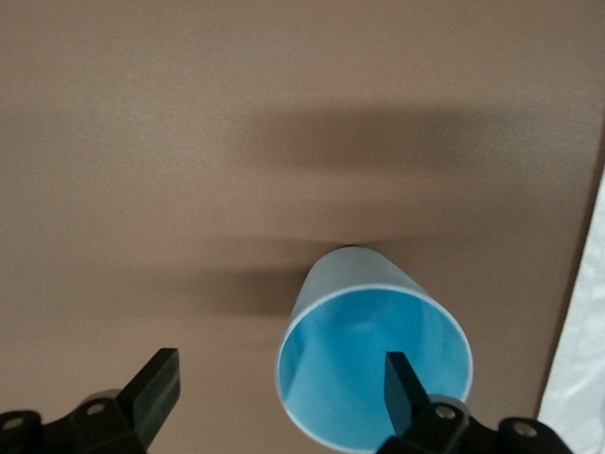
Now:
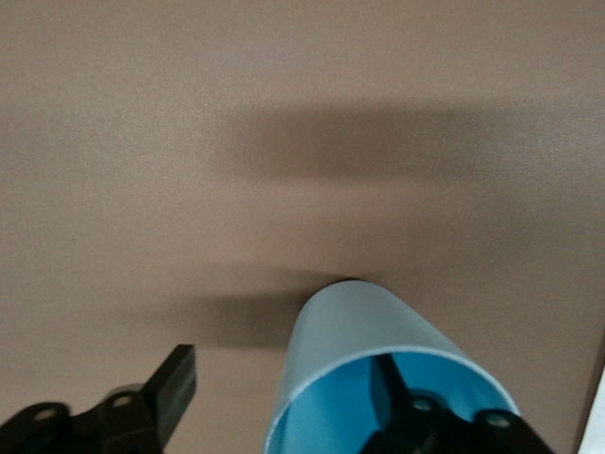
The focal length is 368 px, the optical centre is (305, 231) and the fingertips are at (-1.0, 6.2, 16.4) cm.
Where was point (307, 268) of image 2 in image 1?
[313, 238]
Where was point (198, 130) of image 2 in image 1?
[226, 121]
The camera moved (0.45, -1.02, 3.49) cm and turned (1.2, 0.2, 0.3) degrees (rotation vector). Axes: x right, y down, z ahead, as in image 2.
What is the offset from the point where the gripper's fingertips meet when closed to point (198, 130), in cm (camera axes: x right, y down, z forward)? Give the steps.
In image 1: (226, 121)
Lens distortion: small
Corrected for the turn = (226, 121) rotated by (-1.2, -0.2, -0.3) degrees = (225, 130)
Shift in x = 225 - 198 = 27 px
Pixels from centre = 225 - 305 = -80 px
Depth = (focal length * move right - pixels from centre * move ahead) / shift = (368 * 0.45 - (-80) * 3.49) / 27 = (165.6 - (-279.2)) / 27 = 444.8 / 27 = 16.5 cm
Right of the camera = (x - centre x) * depth / focal length = (198 - 305) * 16.5 / 368 = -4.8 cm
Down from the camera = (y - centre y) * depth / focal length = (130 - 231) * 16.5 / 368 = -4.5 cm
From the fingertips = (right, down, depth) - fingertips = (-4.8, -4.5, 16.5) - (-1.0, 6.2, 16.4) = (-3.8, -10.7, 0.1) cm
Between the fingers? no
